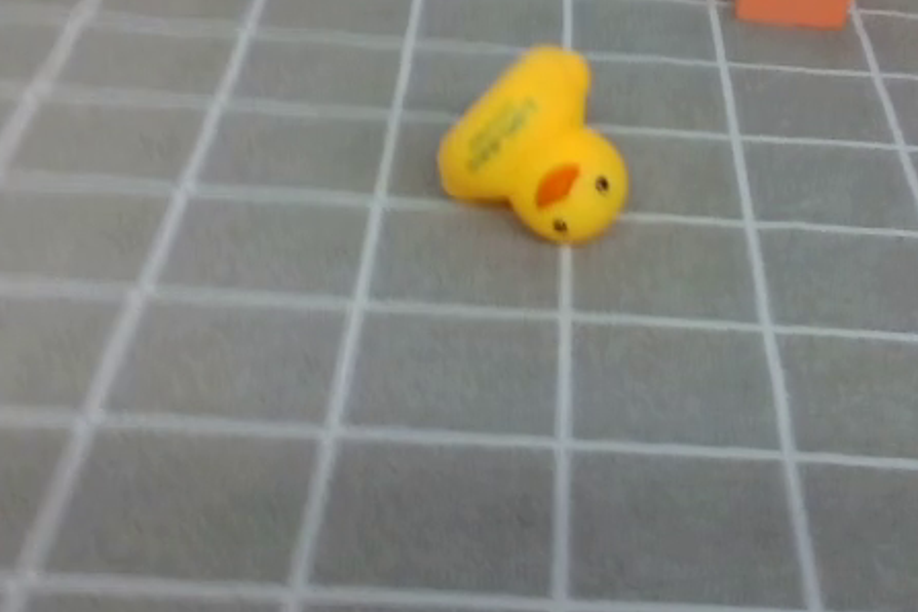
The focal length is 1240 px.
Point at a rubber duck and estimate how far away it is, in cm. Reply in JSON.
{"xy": [520, 146], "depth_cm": 29.8}
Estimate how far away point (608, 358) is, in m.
0.286
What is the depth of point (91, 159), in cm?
32.9
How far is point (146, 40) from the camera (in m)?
0.377
